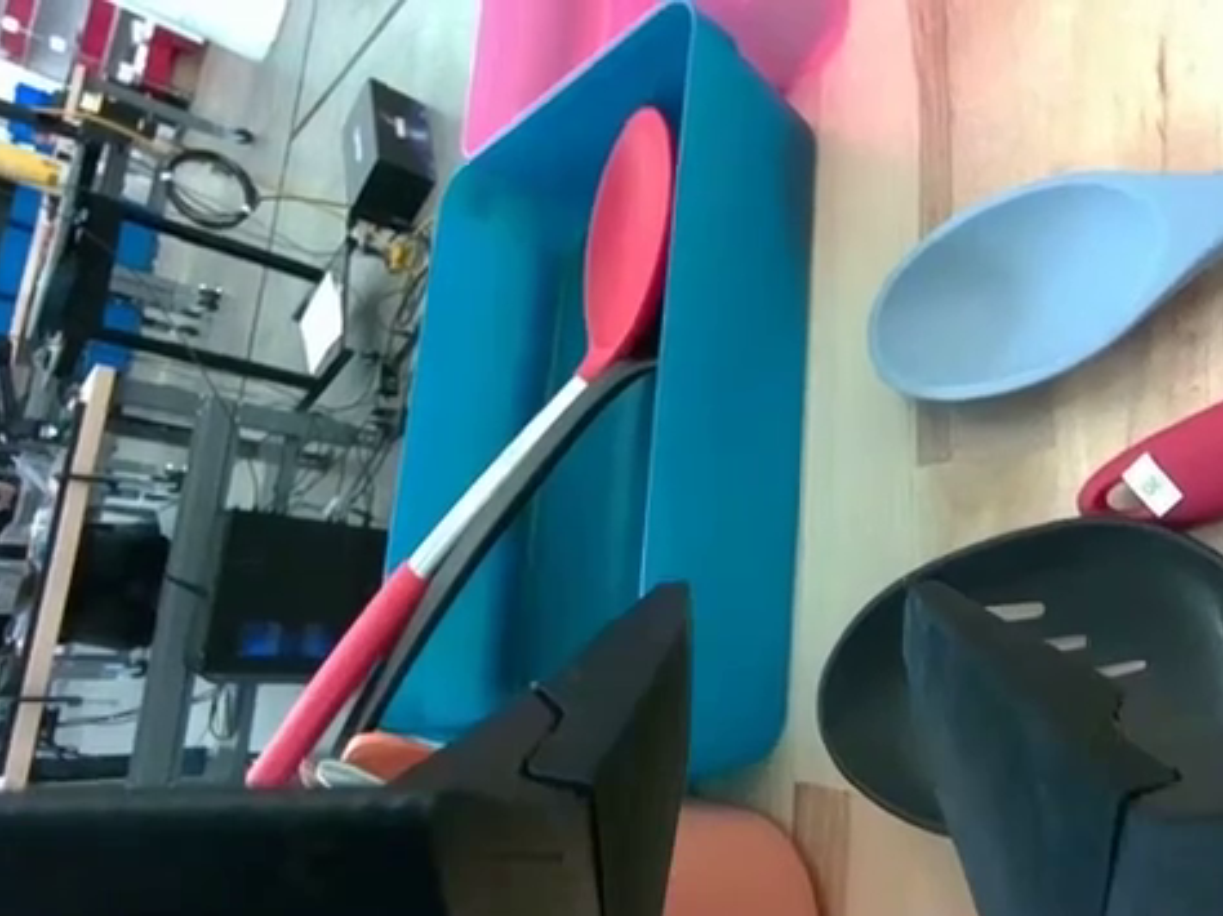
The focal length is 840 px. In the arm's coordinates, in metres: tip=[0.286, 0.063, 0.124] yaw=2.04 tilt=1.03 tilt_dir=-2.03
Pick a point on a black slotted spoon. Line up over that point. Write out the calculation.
Black slotted spoon: pixel (1208, 633)
Spot straight below the gripper: (1160, 709)
Error right in the image ≈ 0.018 m
Error up in the image ≈ 0.012 m
Image right, in the arm's axes = (cos(yaw), sin(yaw)) = (cos(2.04), sin(2.04)) = (-0.452, 0.892)
Image up, in the arm's axes = (-sin(yaw), cos(yaw)) = (-0.892, -0.452)
Move = error right × image right + error up × image up = 0.018 × (-0.452, 0.892) + 0.012 × (-0.892, -0.452) = (-0.019, 0.011) m
New position = tip + move = (0.286, 0.063) + (-0.019, 0.011) = (0.267, 0.074) m
Length of the move = √((-0.019)² + 0.011²) = 0.022 m
Lined up before moving (within 0.02 m)? 0.022 ≥ 0.02, so no
